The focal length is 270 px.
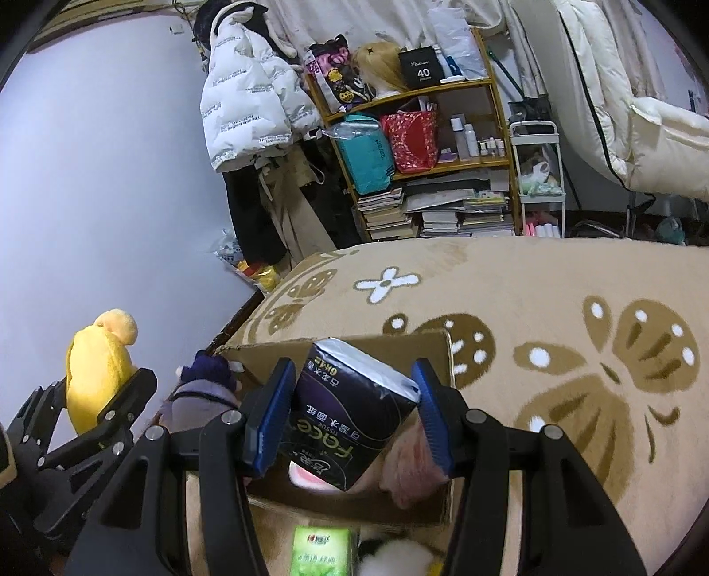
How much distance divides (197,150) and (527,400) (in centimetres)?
145.9

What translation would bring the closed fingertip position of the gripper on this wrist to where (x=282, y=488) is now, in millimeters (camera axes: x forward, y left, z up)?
(92, 75, -163)

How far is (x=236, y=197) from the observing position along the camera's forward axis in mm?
989

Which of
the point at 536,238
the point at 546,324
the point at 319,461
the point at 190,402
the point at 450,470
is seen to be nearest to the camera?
the point at 450,470

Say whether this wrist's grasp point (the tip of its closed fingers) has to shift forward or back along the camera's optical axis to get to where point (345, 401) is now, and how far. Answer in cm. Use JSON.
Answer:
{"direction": "back", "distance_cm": 2.9}

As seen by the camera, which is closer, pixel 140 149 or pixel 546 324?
pixel 546 324

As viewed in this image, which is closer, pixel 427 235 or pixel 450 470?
pixel 450 470

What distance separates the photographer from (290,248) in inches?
46.92

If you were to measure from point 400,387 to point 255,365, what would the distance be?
0.740 feet

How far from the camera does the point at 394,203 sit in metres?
1.080

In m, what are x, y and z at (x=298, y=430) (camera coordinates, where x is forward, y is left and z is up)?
(0.107, 0.024, -0.060)

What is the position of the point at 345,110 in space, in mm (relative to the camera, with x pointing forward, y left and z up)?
(895, 31, 719)

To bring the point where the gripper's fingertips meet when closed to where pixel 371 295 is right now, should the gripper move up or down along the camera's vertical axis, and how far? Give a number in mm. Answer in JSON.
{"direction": "up", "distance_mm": 34}

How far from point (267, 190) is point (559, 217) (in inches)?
47.55

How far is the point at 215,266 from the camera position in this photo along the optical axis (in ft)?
3.886

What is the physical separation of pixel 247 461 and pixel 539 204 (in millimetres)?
1153

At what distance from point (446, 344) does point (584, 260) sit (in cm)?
35.3

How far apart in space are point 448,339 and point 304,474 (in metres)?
0.165

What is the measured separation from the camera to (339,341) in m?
0.110

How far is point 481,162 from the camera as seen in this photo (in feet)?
2.906

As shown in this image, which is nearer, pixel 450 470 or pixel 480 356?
pixel 450 470

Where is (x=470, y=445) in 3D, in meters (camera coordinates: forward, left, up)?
(0.067, -0.035, -0.045)

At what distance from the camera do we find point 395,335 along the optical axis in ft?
0.688

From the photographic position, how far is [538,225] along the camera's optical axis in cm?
94.6

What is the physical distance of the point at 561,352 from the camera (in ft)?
0.790

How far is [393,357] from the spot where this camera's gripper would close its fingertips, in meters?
0.101

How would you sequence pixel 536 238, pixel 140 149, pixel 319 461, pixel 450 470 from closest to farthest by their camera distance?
1. pixel 450 470
2. pixel 319 461
3. pixel 536 238
4. pixel 140 149
